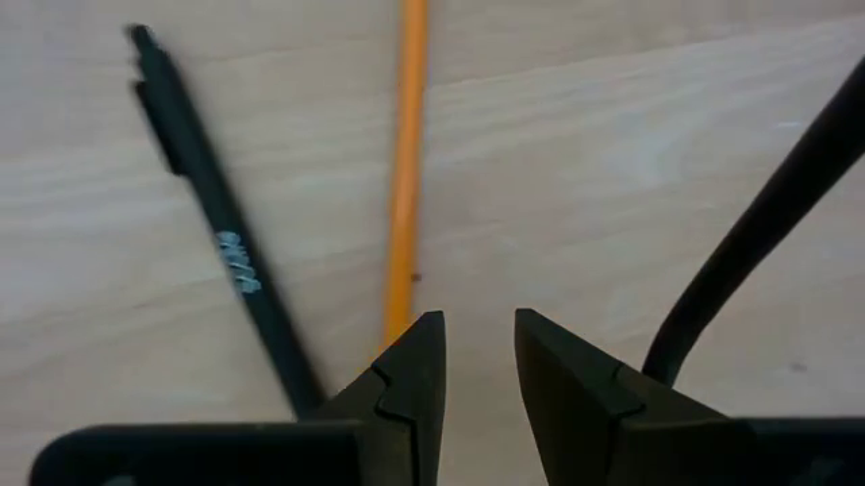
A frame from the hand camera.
[request] To carry something from the orange pencil @ (412, 62) over to the black pen @ (176, 123), which direction in the camera image does the arm travel, left or right?
[reply] left
[request] The arm nudges the orange pencil @ (412, 62) directly toward the black pen @ (176, 123). In which image direction does the orange pencil @ (412, 62) move, left or right?
[reply] left
